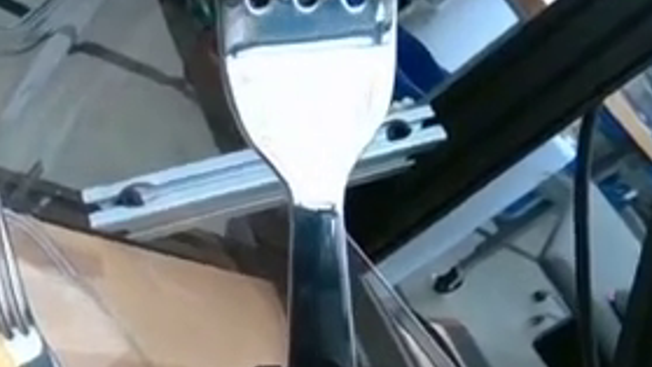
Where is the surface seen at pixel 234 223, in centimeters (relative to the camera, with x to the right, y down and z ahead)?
(-4.1, 1.8, 33.3)

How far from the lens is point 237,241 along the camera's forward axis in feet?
1.124

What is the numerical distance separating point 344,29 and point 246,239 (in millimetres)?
224

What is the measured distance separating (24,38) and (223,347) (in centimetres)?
15.2

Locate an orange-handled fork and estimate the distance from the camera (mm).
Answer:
[309, 127], 123 mm

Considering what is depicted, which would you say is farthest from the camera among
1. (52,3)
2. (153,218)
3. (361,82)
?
(153,218)

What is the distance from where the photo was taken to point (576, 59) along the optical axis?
0.294 meters

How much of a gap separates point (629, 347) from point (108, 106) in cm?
20.3

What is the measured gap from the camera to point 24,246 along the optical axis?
0.254m

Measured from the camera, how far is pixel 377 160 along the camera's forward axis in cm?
31.2

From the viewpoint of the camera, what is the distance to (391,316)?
350 millimetres

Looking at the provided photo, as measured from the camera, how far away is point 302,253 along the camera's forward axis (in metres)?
0.111

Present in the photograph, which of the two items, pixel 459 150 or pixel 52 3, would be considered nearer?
pixel 52 3

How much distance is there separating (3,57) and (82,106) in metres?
0.060

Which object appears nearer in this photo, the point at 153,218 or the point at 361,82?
the point at 361,82

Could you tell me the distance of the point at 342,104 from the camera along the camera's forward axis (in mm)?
124

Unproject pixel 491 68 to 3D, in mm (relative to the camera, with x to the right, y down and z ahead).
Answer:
(63, -43, 309)

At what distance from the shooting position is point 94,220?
290 mm
